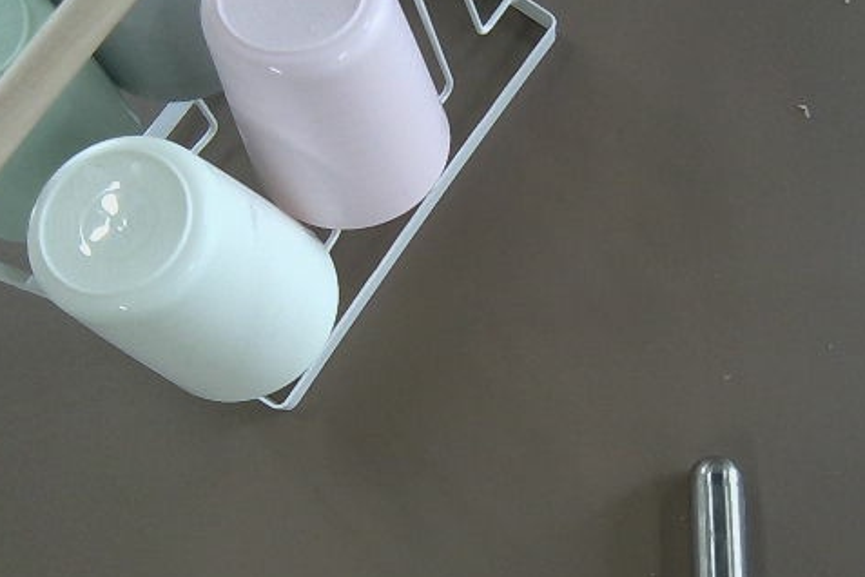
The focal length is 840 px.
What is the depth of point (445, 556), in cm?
38.6
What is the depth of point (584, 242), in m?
0.41
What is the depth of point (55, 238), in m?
0.24
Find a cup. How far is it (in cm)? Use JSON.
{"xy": [178, 264], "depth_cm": 23.8}
